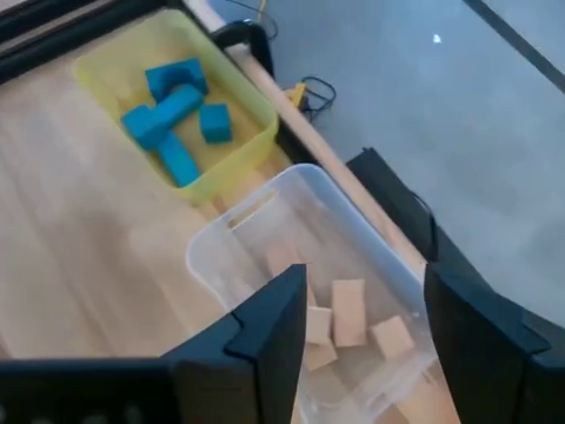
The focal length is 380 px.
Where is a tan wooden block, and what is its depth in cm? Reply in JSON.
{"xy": [393, 339], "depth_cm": 34.5}
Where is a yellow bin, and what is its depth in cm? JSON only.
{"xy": [164, 40], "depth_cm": 42.7}
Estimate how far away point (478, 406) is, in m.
0.07
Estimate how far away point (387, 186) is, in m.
0.81
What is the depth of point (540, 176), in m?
1.42
